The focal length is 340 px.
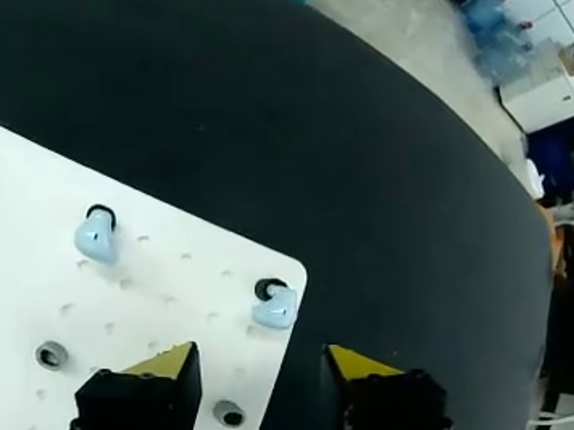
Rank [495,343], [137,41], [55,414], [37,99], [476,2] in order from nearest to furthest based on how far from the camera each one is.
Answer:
[55,414] < [37,99] < [137,41] < [495,343] < [476,2]

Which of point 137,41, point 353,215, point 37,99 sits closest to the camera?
point 37,99

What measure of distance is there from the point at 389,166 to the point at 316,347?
0.418 feet

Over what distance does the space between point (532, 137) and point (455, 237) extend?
2.771 metres

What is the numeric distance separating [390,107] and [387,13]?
6.090 feet

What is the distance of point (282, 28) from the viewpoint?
20.9 cm

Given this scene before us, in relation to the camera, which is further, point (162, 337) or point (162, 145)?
point (162, 145)

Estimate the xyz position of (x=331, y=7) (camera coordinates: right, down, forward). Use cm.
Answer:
(23.3, -101.3, 142.9)

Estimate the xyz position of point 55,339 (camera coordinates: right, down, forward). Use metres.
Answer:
(-0.093, 0.051, 0.108)

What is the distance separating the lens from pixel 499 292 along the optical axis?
0.879 ft

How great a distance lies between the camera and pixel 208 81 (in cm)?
17.4

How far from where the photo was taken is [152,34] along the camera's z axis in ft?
0.537

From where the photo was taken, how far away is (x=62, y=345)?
0.109 meters

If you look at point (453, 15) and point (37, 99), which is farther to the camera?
point (453, 15)

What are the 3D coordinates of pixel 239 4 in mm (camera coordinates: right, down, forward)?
(-30, -143, 197)

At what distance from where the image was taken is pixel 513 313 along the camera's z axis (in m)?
0.278

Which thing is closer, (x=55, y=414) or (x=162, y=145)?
(x=55, y=414)

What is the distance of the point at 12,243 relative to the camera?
0.351 ft

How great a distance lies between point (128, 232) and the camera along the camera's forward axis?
0.435ft

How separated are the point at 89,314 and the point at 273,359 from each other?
8.6 centimetres

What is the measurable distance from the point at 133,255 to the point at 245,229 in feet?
0.187

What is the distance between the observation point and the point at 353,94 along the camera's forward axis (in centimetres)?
22.3

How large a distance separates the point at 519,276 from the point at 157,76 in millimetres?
371
